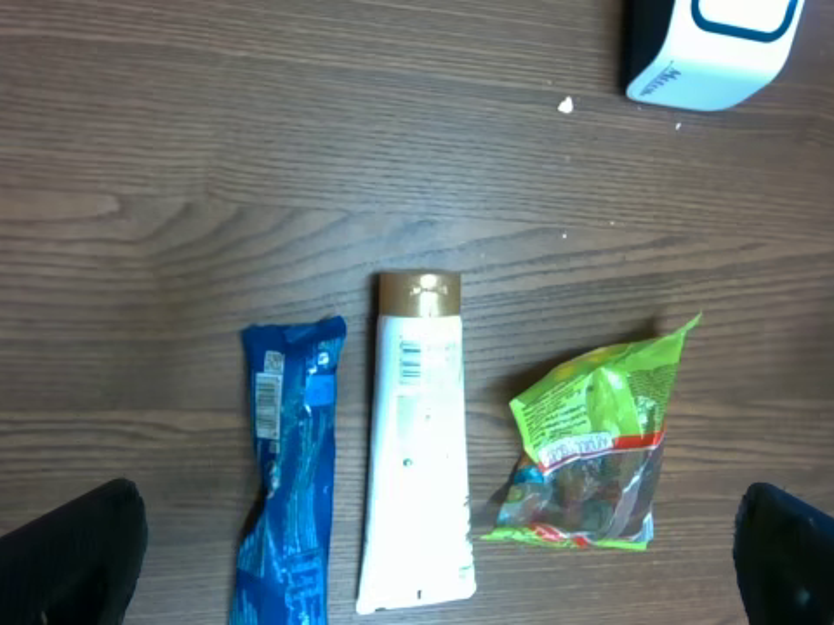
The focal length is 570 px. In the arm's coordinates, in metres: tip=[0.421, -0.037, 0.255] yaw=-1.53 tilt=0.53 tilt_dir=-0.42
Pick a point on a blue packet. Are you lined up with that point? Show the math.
Blue packet: pixel (289, 349)
Going straight down, the gripper lands at: (329, 378)
Offset right in the image ~ -0.022 m
Offset up in the image ~ 0.016 m
Image right, in the arm's axes = (cos(yaw), sin(yaw)) = (cos(-1.53), sin(-1.53)) = (0.041, -0.999)
Image up, in the arm's axes = (-sin(yaw), cos(yaw)) = (0.999, 0.041)
Move = offset right * image right + offset up * image up = -0.022 * (0.041, -0.999) + 0.016 * (0.999, 0.041) = (0.015, 0.023) m
New position = tip + move = (0.421, -0.037) + (0.015, 0.023) = (0.436, -0.014) m
Distance to move = sqrt(0.015**2 + 0.023**2) = 0.027 m
Lined up (within 0.02 m)? 0.027 >= 0.02, so no
